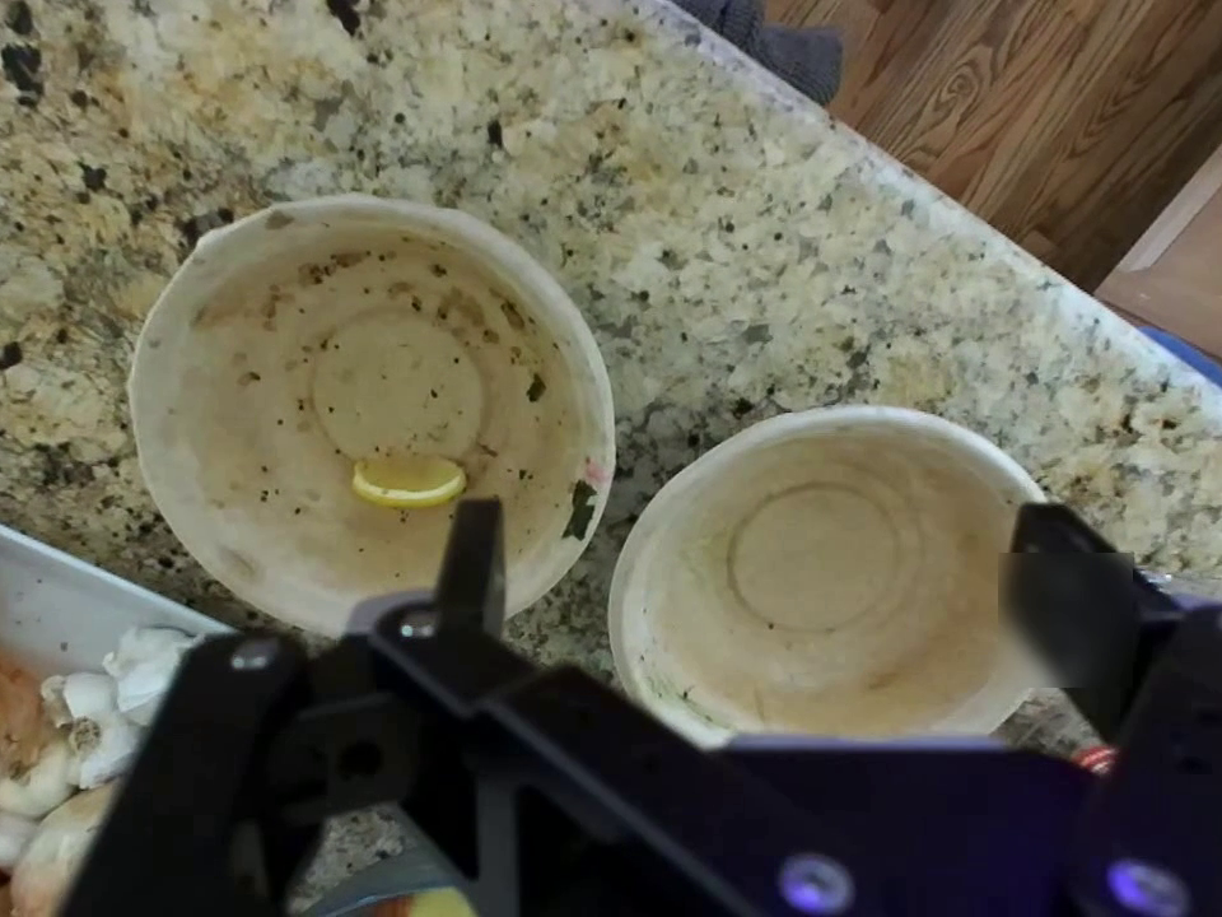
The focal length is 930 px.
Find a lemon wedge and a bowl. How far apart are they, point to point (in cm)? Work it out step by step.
Lemon wedge: at (413, 482), depth ≈ 46.2 cm
Bowl: at (362, 333), depth ≈ 44.3 cm
Difference across the image ≈ 7.4 cm
Depth difference = 46.2 - 44.3 = 1.9 cm
Distance = sqrt(difference across the image^2 + depth difference^2) = sqrt(7.4^2 + 1.9^2) = 7.6 cm
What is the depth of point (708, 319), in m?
0.440
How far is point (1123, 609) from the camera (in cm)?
12.7
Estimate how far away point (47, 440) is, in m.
0.476
